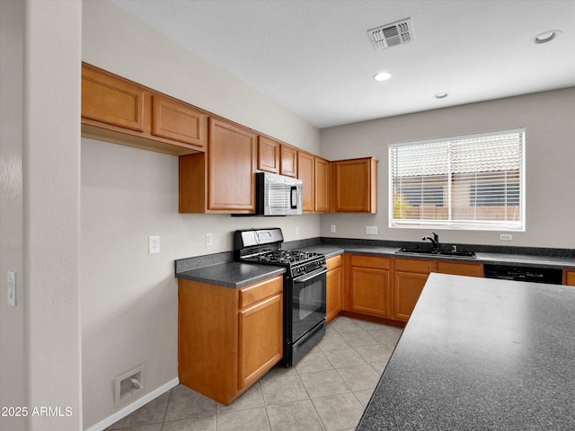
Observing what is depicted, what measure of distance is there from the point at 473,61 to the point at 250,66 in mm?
2020

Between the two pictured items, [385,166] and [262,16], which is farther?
[385,166]

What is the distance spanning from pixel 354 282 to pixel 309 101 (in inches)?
92.8

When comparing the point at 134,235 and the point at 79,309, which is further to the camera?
the point at 134,235

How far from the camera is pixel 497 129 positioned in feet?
11.4

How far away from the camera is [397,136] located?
406cm

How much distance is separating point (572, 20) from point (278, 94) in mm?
2493

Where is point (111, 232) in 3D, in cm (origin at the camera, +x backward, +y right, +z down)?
(-191, -116, 11)

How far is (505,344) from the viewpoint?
98cm

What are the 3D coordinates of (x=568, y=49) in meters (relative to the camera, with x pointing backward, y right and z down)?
(-2.40, 2.33, -1.38)

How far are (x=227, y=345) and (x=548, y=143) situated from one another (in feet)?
12.9

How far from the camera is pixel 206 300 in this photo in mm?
2193

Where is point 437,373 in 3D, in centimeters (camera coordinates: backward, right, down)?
(-80, 41, 44)

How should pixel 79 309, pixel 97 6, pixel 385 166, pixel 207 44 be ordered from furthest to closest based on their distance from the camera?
pixel 385 166, pixel 207 44, pixel 97 6, pixel 79 309

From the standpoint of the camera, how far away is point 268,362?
2.38 metres

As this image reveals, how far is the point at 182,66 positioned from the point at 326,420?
2.86m

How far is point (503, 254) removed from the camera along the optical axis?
132 inches

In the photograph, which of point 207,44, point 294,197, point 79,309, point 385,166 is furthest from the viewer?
point 385,166

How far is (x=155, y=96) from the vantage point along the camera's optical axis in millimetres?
1875

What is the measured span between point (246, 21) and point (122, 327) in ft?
7.58

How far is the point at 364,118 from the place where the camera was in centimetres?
415

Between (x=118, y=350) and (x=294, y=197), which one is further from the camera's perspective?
(x=294, y=197)

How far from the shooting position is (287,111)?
3.81 m
